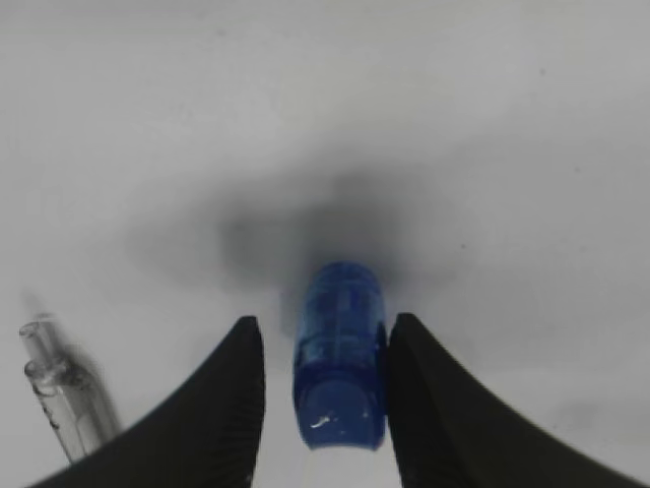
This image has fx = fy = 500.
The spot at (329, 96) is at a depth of 4.4 in.
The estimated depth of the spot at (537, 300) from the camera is 5.0 in.
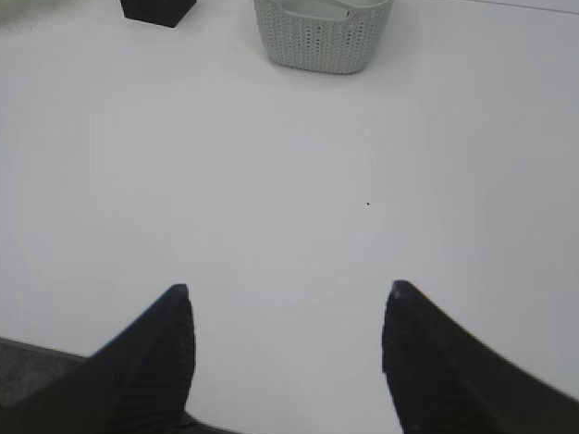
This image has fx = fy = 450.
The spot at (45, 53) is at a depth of 20.8 in.
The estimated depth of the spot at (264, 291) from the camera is 13.9 in.
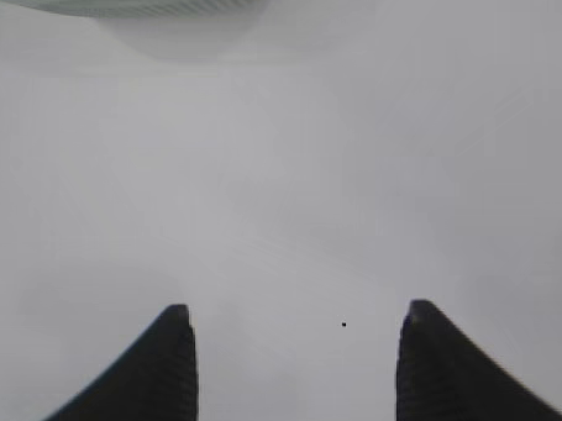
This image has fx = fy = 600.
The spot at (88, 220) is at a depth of 13.7 in.
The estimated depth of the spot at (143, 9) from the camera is 11.5 in.
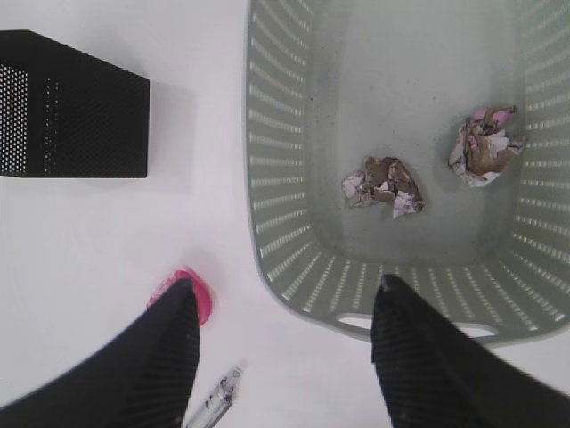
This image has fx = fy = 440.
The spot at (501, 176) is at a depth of 10.4 in.
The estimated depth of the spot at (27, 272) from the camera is 13.8 in.
